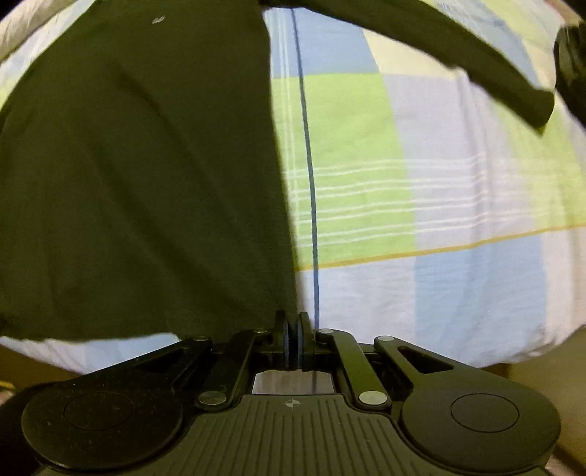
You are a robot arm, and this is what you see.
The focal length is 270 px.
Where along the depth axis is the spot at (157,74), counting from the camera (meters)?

Roughly 0.175 m.

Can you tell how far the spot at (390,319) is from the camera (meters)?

Roughly 0.197 m.

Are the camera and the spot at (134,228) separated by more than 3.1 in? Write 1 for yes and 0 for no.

1

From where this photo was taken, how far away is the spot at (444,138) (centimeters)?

Roughly 21.4 cm.

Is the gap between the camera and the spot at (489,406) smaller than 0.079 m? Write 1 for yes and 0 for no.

1

